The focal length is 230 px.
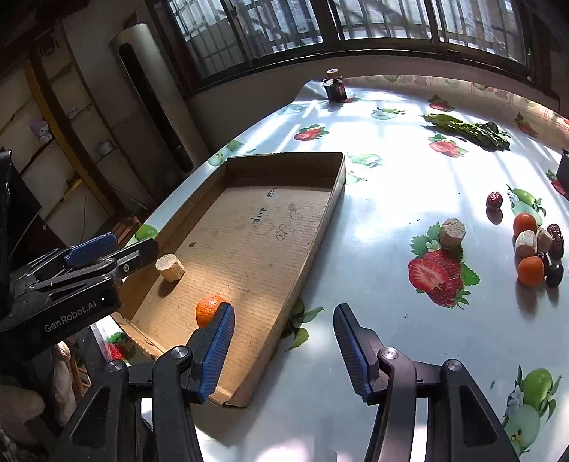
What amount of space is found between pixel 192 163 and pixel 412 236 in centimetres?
190.9

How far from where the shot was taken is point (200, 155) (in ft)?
6.04

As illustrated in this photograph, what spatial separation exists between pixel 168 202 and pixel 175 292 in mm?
186

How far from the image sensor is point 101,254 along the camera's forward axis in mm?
156

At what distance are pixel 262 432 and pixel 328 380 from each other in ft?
0.22

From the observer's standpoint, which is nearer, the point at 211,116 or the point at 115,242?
the point at 115,242

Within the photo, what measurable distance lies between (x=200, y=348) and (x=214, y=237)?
221 millimetres

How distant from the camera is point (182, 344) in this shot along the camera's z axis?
189 mm

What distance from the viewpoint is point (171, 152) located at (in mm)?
1743

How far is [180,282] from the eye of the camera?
0.25 m

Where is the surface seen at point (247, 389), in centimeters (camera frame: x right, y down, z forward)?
(-2.6, 11.0, 13.2)

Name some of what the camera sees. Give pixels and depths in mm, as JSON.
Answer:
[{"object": "glossy fruit-printed tablecloth", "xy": [380, 198], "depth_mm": 254}]

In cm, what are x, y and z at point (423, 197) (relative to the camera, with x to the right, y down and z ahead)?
(16.4, -4.2, 23.5)

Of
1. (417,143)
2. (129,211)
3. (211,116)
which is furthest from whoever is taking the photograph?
(211,116)

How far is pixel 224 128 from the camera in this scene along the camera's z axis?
1756 millimetres

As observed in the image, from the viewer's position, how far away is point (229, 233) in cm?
27.9

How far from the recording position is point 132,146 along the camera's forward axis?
1501mm

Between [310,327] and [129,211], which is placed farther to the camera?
[129,211]
